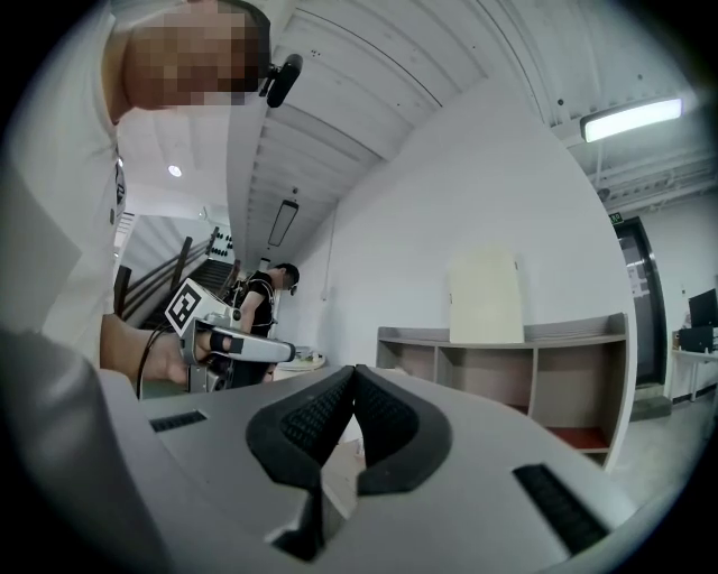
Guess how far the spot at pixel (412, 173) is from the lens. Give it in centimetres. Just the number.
101.9
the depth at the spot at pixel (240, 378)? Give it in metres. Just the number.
0.180
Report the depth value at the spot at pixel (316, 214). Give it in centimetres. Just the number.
251.1
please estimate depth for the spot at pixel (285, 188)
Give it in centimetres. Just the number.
205.1
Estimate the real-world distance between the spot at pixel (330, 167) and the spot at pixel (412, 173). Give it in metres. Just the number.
1.171
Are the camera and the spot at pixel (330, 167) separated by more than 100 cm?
Yes.
